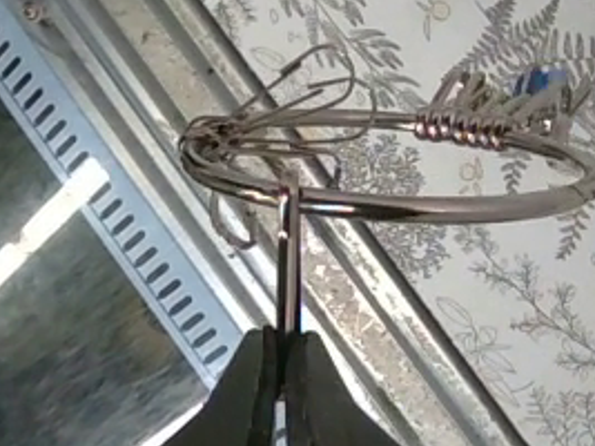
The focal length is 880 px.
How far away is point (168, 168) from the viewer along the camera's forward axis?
0.46 m

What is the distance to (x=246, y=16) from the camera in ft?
1.40

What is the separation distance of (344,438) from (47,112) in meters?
0.43

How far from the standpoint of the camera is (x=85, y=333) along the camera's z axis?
512 millimetres

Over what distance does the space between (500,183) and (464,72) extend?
54mm

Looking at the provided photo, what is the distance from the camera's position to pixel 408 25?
0.40 metres

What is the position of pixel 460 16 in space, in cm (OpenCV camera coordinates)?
(7.2, -9.1, 38.6)

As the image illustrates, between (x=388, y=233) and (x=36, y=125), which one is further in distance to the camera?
(x=36, y=125)

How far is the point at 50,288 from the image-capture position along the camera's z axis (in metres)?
0.52

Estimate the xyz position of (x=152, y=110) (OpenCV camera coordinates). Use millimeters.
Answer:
(-76, -59, 459)

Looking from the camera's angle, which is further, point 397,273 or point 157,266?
point 157,266

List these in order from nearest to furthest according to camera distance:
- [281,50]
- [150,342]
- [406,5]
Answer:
[406,5], [281,50], [150,342]

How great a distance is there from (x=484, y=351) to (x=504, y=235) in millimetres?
59

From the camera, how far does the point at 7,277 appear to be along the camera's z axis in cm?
52.6

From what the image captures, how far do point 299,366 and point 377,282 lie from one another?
319mm

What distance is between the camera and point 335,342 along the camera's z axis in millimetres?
450

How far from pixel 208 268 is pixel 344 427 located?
377 millimetres

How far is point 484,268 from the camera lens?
409mm

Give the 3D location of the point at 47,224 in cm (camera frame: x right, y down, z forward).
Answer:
(-14.5, 0.1, 50.4)

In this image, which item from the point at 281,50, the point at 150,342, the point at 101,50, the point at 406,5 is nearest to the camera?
the point at 406,5

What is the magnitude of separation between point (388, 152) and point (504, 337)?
4.06 inches

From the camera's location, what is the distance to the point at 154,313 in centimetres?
49.0
